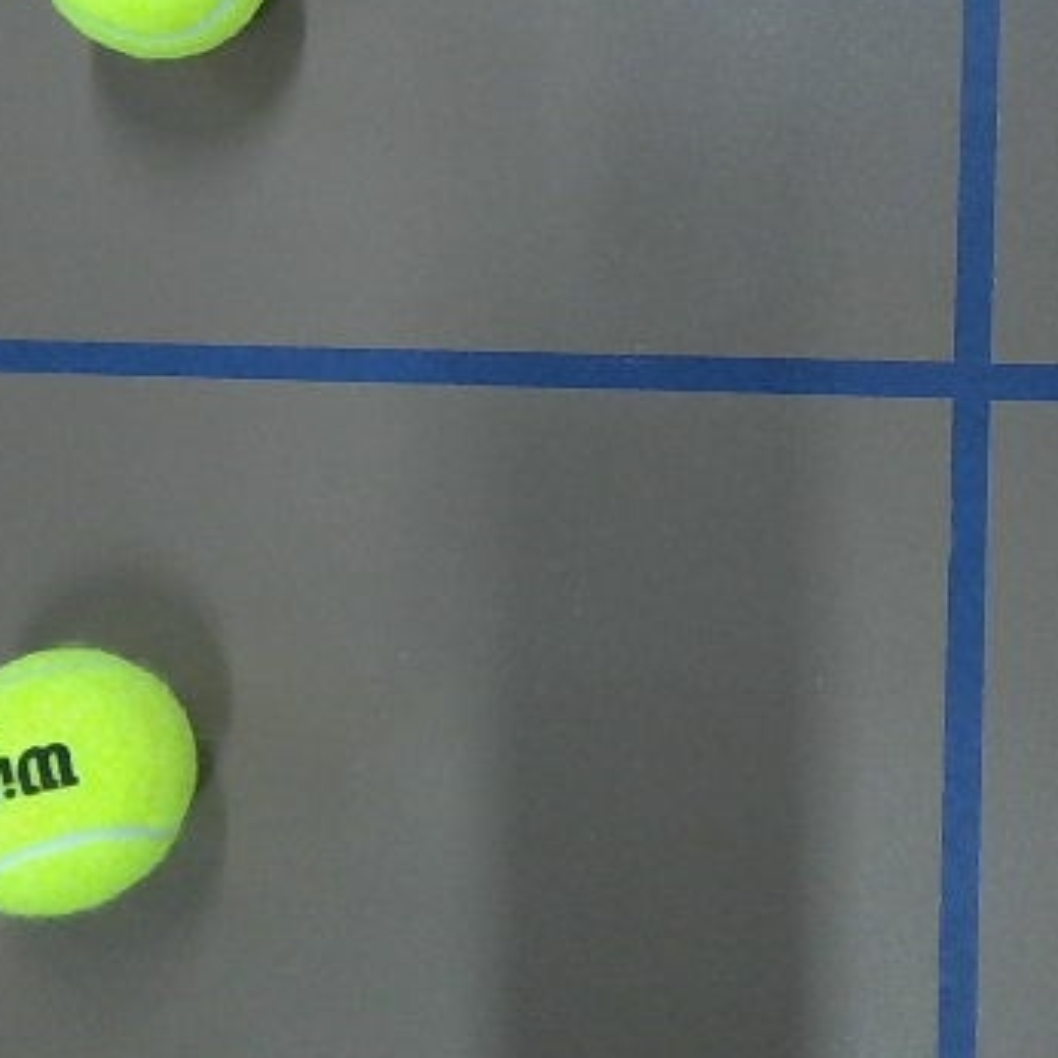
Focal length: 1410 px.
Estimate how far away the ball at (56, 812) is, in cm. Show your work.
Physical size ≈ 6.7 cm
Opposite edges: (56, 649), (56, 915)
Size in the image = 915 - 649 = 266 px
Depth = focal length · physical size / size in the image = 1410 · 6.7 / 266 = 35.5 cm
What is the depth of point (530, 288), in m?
0.410
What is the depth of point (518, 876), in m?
0.394
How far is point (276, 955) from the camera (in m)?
0.402
